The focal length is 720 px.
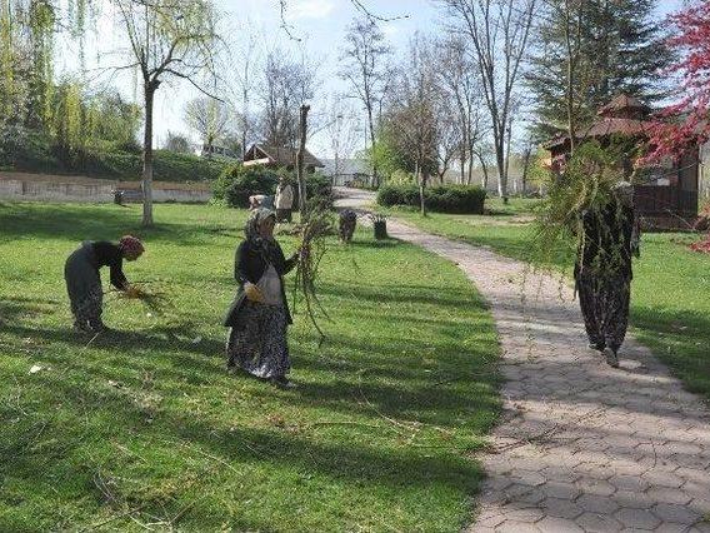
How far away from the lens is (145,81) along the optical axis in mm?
19831

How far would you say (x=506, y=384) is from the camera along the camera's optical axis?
22.0 feet

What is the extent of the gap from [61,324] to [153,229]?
12.4m

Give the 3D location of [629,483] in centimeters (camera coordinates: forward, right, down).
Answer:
(454, 172, 136)

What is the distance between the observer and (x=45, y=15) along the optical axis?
8304 millimetres

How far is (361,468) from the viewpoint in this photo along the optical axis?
465cm

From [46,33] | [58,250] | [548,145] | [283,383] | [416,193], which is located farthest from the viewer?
[416,193]

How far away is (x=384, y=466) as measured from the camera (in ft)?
15.4

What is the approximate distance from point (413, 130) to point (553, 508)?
32238 mm

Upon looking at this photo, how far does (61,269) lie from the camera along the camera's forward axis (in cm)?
1285

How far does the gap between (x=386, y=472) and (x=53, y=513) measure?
6.54ft

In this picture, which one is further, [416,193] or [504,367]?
[416,193]

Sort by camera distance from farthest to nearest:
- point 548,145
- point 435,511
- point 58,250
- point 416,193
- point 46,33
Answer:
point 416,193 > point 548,145 > point 58,250 > point 46,33 > point 435,511

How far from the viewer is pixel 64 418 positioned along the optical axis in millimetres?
5269

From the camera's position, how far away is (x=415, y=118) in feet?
114

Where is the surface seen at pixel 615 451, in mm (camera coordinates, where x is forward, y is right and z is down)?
(5101, 1841, 1303)

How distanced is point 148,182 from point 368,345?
45.8 feet

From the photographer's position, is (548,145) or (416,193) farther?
(416,193)

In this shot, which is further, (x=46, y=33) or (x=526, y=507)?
(x=46, y=33)

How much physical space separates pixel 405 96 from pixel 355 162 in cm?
2458

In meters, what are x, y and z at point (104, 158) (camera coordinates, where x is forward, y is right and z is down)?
(48.28, -17.06, -7.36)

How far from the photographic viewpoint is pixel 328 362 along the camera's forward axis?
720cm

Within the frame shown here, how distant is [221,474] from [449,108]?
47.1 metres
